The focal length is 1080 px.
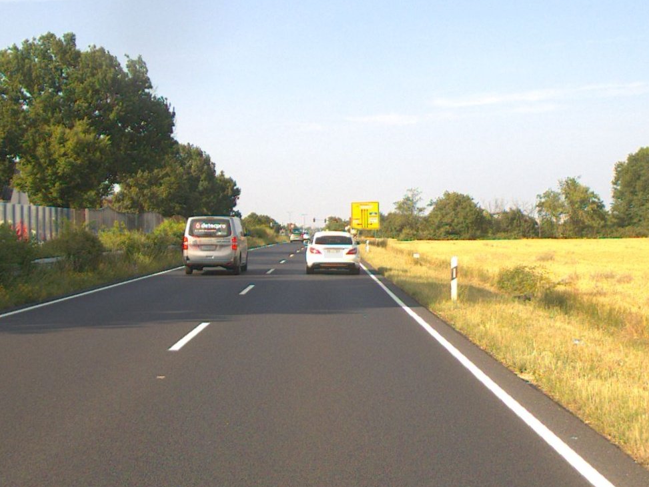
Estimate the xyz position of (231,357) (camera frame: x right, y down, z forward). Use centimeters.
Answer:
(-115, 133, 1334)

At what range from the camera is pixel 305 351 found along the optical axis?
1390 cm

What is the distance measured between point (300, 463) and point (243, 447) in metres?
0.67

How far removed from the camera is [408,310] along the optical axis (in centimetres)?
2109

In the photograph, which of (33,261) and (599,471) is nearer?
(599,471)

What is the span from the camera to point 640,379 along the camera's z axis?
11082 millimetres

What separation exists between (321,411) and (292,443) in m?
1.52

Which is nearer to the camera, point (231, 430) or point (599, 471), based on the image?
point (599, 471)

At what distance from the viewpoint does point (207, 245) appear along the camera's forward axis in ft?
113

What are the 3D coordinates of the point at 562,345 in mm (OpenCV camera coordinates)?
(3242, 1321, 14623)

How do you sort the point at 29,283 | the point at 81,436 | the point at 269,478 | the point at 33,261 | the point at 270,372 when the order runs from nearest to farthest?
the point at 269,478
the point at 81,436
the point at 270,372
the point at 29,283
the point at 33,261

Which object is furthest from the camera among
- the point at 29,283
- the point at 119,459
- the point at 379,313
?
the point at 29,283

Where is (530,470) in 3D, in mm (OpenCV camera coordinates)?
(1349, 1416, 7042)

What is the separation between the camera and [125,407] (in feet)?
30.7

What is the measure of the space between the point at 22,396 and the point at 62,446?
2.57 metres

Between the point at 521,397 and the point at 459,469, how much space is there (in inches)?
125

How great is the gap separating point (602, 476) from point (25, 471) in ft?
12.1

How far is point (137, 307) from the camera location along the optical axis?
70.2ft

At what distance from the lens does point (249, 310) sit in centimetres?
2088

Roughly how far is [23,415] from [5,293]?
1220cm

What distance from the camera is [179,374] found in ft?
38.0

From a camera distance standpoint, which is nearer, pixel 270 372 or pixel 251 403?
pixel 251 403

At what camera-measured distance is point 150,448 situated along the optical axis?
7750 millimetres
